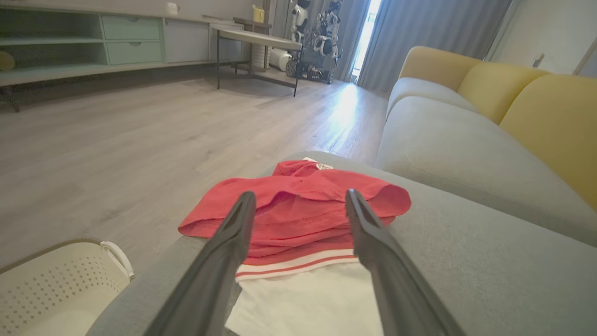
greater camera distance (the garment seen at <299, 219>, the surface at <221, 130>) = the surface at <221, 130>
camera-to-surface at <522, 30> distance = 202.8 cm
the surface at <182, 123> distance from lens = 130.5 cm
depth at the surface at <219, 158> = 107.1 cm
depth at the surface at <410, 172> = 60.7 cm
